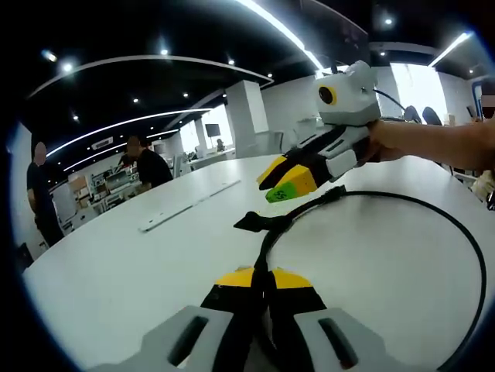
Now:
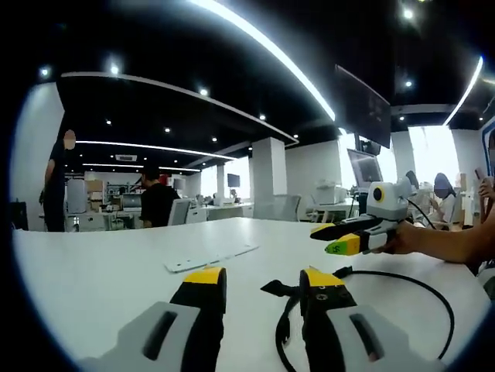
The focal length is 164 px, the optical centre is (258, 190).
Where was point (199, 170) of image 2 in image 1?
[178, 130]
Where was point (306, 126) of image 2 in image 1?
[279, 65]
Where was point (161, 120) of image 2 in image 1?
[128, 93]
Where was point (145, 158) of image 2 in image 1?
[121, 136]
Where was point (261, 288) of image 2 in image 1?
[235, 225]
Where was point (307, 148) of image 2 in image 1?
[283, 86]
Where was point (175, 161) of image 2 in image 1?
[152, 128]
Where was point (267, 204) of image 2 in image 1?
[250, 145]
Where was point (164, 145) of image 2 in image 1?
[136, 116]
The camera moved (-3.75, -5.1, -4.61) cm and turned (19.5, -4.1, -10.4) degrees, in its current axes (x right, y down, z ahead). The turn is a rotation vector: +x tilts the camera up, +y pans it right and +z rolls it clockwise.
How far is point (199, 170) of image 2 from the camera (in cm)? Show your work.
Match in image 1: (178, 130)
Lens distortion: too large to triangulate
Depth by eye ~ 613.2 cm
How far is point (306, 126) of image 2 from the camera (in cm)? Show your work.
Match in image 1: (279, 65)
Lens distortion: too large to triangulate
Depth by eye ~ 399.0 cm
